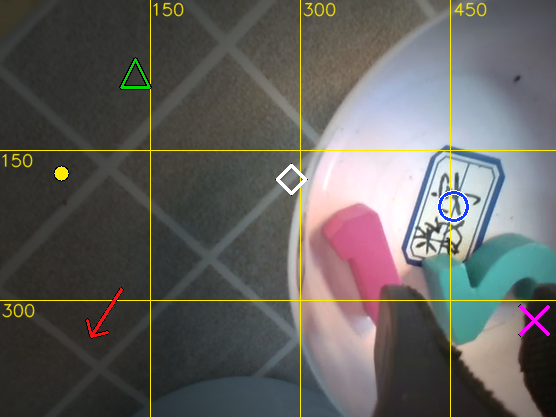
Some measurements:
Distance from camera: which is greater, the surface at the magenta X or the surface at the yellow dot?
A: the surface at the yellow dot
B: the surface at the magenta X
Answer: A
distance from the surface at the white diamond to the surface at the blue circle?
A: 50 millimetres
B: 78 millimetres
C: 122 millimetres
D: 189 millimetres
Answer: A
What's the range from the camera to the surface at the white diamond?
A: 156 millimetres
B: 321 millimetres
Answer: A
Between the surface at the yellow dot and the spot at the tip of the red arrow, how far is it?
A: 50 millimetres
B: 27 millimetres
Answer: A
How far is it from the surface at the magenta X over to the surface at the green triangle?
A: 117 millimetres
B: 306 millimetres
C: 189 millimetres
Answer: A
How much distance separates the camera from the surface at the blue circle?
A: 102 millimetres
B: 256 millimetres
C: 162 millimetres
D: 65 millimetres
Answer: C
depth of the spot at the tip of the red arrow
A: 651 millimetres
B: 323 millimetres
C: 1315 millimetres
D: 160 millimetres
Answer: D
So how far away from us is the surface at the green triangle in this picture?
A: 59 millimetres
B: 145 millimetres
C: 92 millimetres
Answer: B
